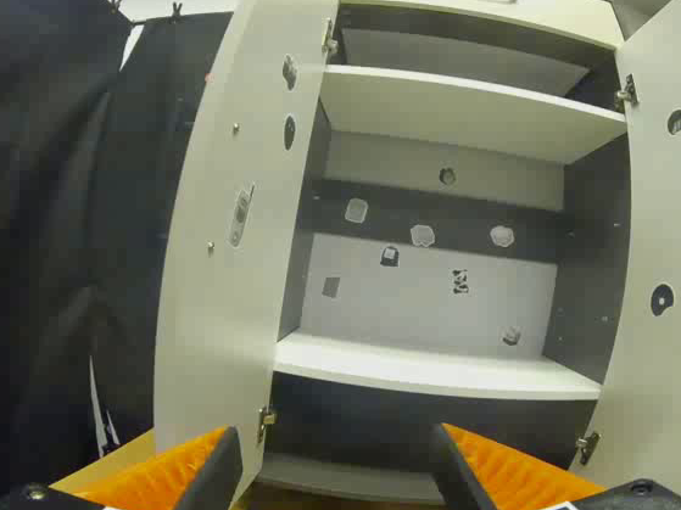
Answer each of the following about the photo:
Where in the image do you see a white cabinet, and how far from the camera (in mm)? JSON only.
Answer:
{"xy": [439, 373], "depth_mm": 492}

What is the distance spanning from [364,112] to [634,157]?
44.6 centimetres

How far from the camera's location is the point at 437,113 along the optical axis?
0.584m

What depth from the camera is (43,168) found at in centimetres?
67.9

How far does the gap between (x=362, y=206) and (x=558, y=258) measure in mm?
412

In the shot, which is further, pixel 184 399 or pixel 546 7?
pixel 546 7

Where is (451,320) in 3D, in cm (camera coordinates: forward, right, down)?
(71.1, 21.1, 14.3)

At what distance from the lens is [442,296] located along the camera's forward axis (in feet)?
2.344

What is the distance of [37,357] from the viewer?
65.6 centimetres

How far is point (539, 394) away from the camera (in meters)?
0.419

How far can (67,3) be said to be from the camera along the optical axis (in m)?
0.611

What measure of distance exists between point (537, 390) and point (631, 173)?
36.7cm

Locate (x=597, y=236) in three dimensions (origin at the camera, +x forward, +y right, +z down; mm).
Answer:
(543, 424, -31)

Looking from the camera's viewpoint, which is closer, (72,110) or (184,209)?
(184,209)

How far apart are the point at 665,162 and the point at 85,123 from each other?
1.175 metres

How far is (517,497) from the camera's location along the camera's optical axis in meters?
0.084

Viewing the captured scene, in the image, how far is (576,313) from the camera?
57.4 centimetres

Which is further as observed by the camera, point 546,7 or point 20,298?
point 20,298
